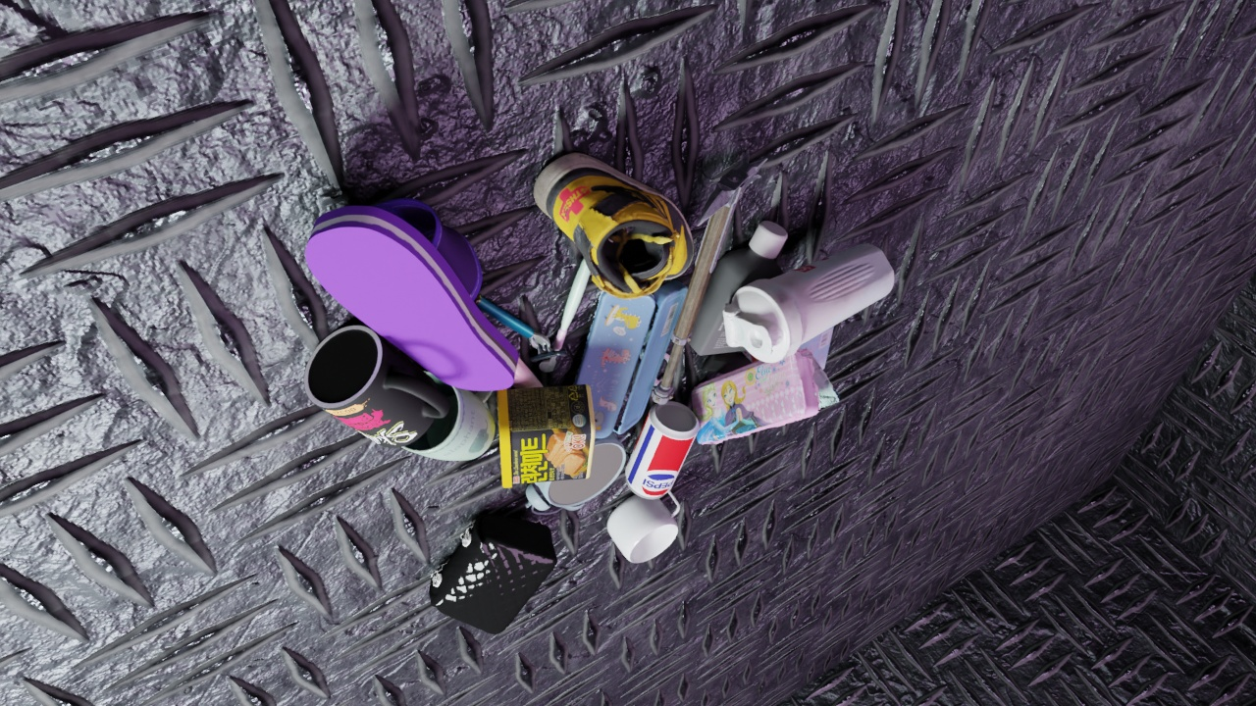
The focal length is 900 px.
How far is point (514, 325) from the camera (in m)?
0.924
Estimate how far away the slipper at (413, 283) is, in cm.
78.3
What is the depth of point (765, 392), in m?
1.112
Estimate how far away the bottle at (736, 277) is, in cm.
108.8
